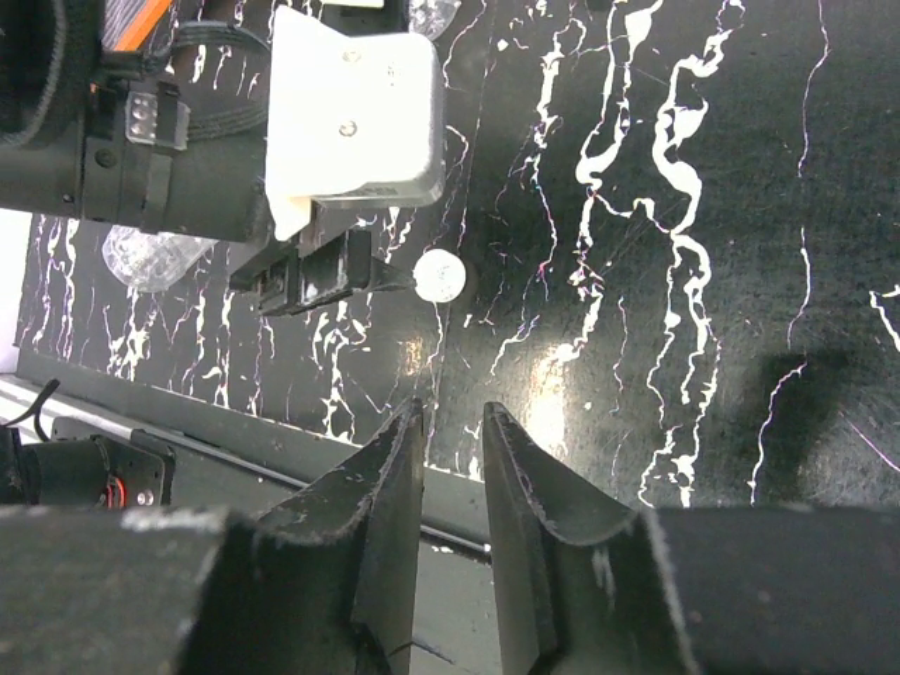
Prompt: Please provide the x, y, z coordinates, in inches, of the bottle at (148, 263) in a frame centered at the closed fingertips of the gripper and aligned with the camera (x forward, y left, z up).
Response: (11.3, 9.6, 3.3)

